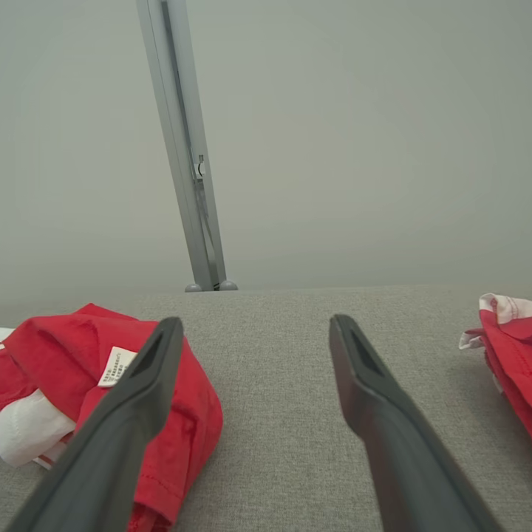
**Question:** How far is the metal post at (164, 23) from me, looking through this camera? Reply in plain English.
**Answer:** Looks like 23.1 inches.

